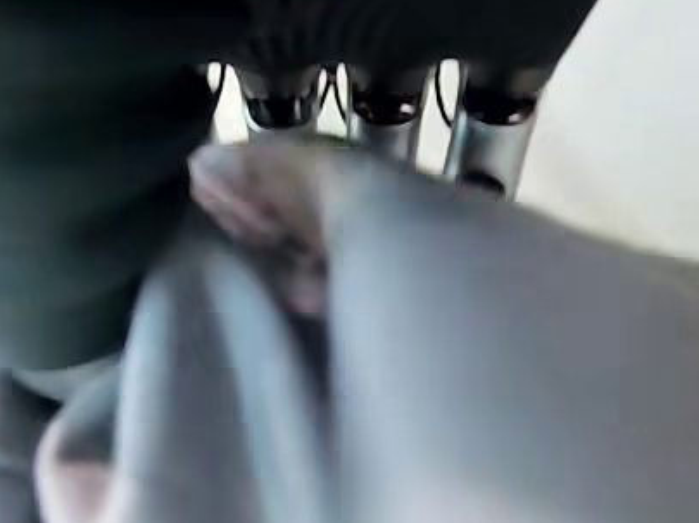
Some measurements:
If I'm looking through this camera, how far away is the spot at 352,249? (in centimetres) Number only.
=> 7.7
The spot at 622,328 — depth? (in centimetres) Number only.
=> 6.9
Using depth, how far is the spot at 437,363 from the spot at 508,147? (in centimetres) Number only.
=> 6.0
